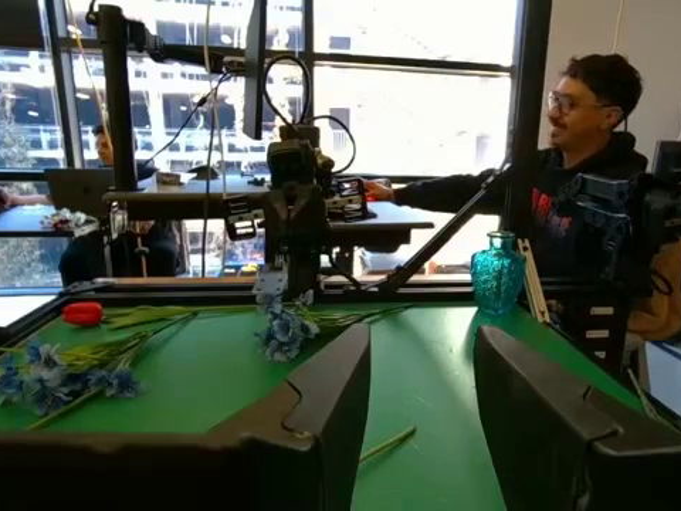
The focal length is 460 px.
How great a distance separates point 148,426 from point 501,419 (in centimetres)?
44.4

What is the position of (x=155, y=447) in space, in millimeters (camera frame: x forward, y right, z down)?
(36, -14, 15)

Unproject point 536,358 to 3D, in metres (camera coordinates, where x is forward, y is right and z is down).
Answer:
(0.081, 0.036, 0.019)

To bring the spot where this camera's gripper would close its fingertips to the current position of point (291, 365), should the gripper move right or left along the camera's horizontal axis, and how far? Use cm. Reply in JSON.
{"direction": "left", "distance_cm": 7.9}

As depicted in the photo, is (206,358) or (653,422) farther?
(206,358)

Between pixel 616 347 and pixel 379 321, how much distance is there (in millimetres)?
517

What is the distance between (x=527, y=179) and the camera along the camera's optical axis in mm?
772

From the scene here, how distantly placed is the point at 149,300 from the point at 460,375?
52.9 cm

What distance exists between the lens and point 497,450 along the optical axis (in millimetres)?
86

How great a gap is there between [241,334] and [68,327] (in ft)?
0.810

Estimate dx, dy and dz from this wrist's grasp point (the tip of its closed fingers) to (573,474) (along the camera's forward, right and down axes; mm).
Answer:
(-49, 11, 9)

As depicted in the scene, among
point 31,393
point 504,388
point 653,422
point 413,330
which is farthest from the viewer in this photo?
point 413,330

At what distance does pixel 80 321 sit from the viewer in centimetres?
68.7

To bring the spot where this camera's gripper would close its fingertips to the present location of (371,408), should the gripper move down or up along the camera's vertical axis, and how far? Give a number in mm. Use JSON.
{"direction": "down", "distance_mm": 140}

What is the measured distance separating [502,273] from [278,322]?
36.7 cm

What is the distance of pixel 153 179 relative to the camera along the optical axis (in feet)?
4.284

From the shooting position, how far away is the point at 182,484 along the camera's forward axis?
0.037 meters

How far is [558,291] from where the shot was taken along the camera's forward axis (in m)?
0.834

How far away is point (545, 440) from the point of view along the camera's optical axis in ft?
0.216

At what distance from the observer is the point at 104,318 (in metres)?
0.714

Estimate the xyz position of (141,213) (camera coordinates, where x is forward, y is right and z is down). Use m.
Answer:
(1.175, -0.486, -0.103)

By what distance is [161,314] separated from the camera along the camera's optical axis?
73.2 cm

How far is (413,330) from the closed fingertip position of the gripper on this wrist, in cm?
59.4

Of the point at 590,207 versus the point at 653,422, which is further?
the point at 590,207

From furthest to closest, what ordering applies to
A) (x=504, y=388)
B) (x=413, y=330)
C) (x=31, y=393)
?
(x=413, y=330) → (x=31, y=393) → (x=504, y=388)

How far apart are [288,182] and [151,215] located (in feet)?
2.326

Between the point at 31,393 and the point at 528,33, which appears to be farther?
the point at 528,33
